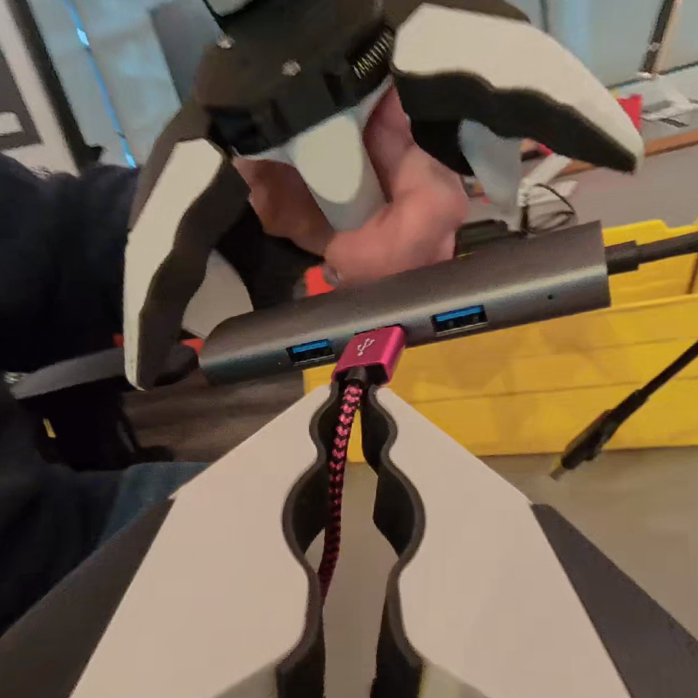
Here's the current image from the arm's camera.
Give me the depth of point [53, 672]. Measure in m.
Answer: 0.062 m
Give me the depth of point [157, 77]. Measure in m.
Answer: 5.109 m
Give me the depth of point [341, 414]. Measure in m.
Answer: 0.126 m
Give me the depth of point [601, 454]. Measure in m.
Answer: 0.382 m
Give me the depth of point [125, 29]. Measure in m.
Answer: 5.099 m
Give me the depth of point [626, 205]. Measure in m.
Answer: 1.145 m
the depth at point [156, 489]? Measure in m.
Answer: 0.456 m
